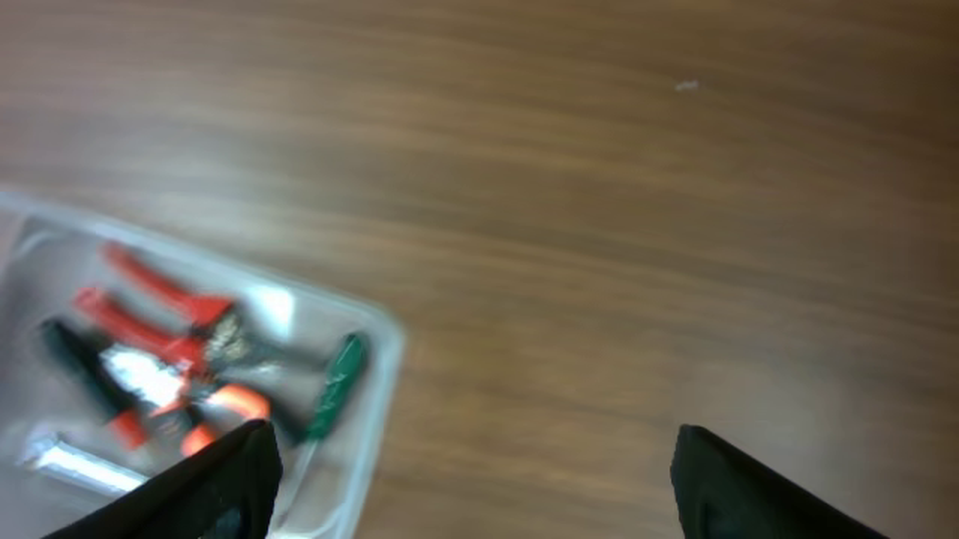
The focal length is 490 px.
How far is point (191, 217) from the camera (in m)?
0.333
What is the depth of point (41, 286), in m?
0.329
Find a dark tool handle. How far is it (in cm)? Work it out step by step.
Position in the image: (71, 351)
Endpoints: (46, 322), (146, 438)
Apparent size = sqrt((146 - 46)**2 + (438 - 322)**2) = 153 px
Real size ~ 9.8 cm
Depth = focal length * real size / apparent size = 490 * 9.8 / 153 = 31.4 cm
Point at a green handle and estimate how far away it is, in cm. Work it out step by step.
Position in the image: (345, 372)
Endpoints: (308, 439), (362, 339)
Apparent size = sqrt((362 - 308)**2 + (439 - 339)**2) = 114 px
Real size ~ 7.4 cm
Depth = focal length * real size / apparent size = 490 * 7.4 / 114 = 31.8 cm
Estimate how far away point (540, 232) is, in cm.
32.6
